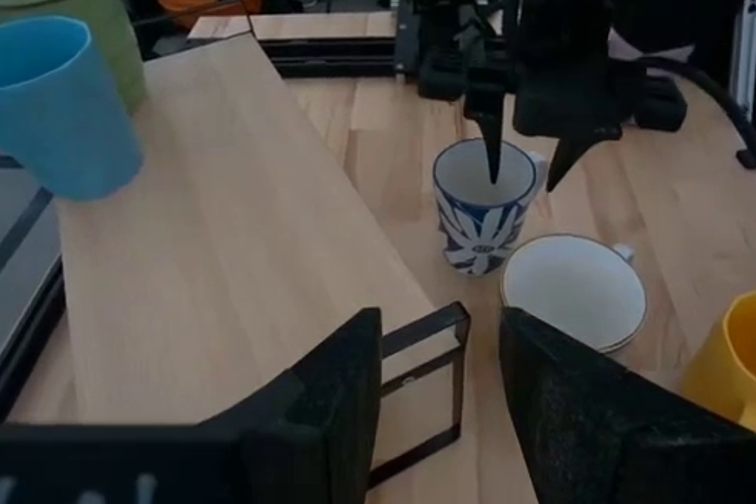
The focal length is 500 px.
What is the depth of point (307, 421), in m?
0.06
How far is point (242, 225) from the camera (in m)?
0.32
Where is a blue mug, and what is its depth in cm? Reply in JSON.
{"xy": [25, 84], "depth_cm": 28.1}
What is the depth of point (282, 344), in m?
0.27
